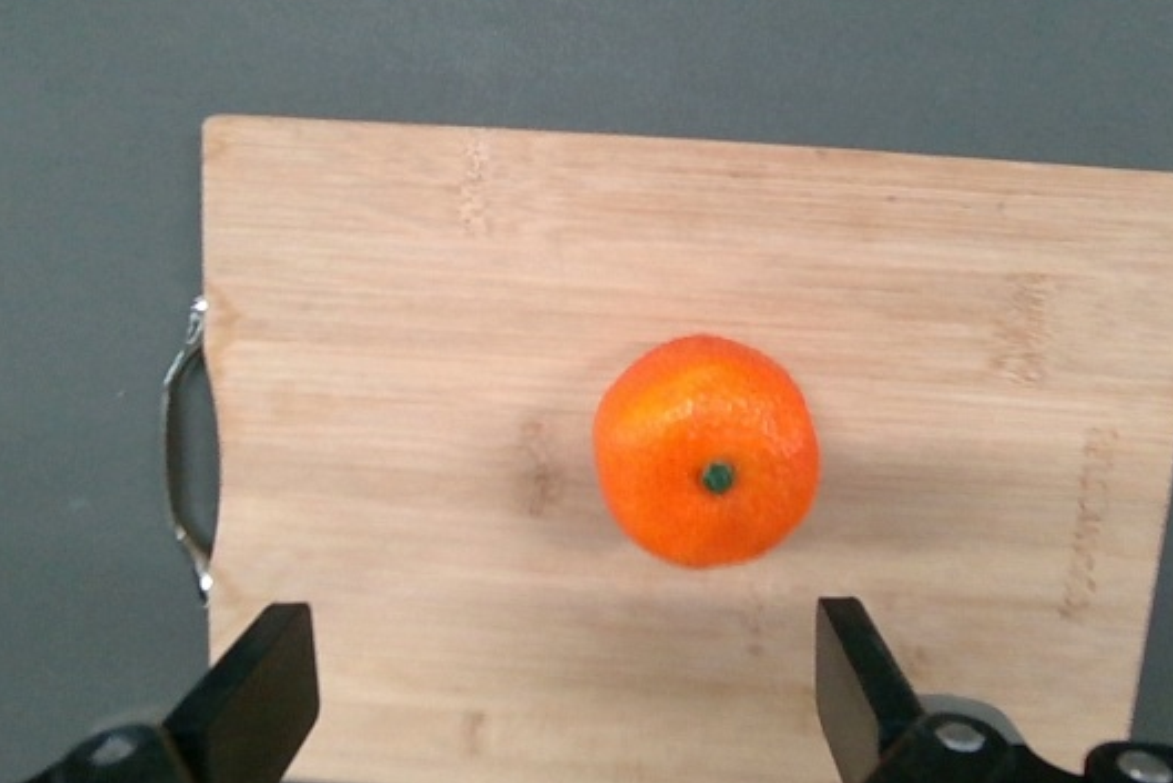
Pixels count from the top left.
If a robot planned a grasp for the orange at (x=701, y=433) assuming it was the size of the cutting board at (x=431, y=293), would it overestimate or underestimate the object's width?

Overestimate.

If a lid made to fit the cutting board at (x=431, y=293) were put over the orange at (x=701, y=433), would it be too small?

No.

